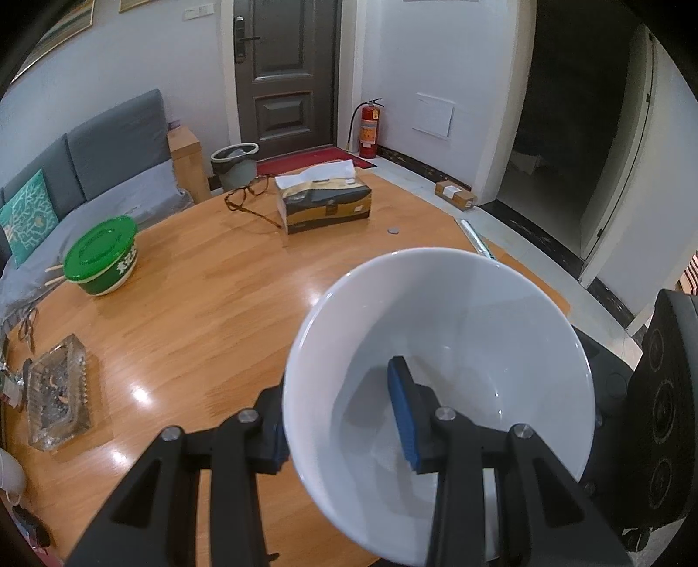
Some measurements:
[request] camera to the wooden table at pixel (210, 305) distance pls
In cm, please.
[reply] 34.3 cm
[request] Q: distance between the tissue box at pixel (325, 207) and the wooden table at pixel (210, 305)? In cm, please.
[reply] 24.5 cm
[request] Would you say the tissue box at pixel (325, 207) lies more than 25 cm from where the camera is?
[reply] yes
